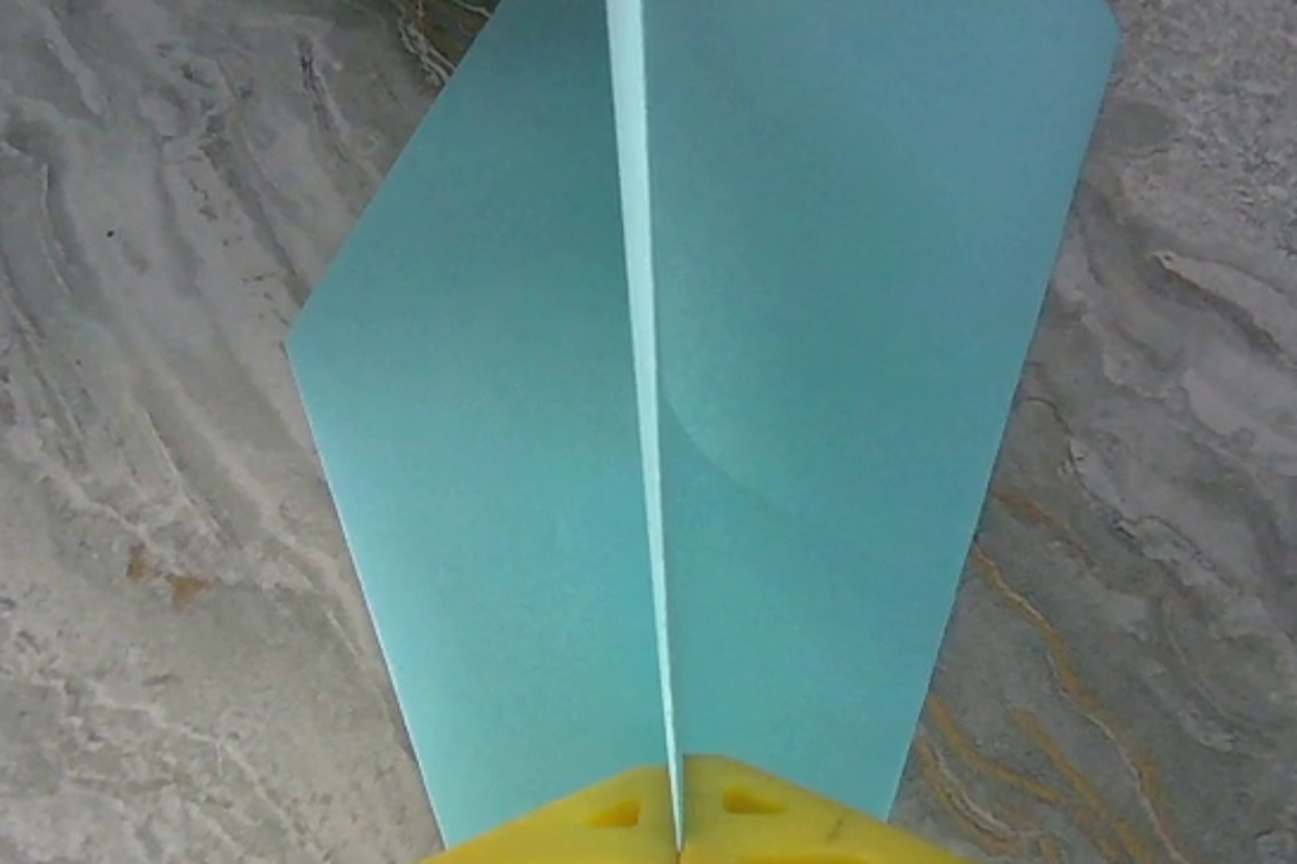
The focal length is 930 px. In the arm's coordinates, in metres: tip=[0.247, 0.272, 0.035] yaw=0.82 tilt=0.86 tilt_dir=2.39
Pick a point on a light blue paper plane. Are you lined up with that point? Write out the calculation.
Light blue paper plane: pixel (848, 82)
Spot straight below the gripper: (678, 818)
Error right in the image ≈ 0.028 m
Error up in the image ≈ 0.109 m
Image right, in the arm's axes = (cos(yaw), sin(yaw)) = (cos(0.82), sin(0.82)) = (0.682, 0.731)
Image up, in the arm's axes = (-sin(yaw), cos(yaw)) = (-0.731, 0.682)
Move = error right × image right + error up × image up = 0.028 × (0.682, 0.731) + 0.109 × (-0.731, 0.682) = (-0.061, 0.095) m
Goal = tip + move = (0.247, 0.272) + (-0.061, 0.095) = (0.186, 0.367) m
Length of the move = √((-0.061)² + 0.095²) = 0.113 m
Lined up (within 0.02 m)? 0.113 ≥ 0.02, so no
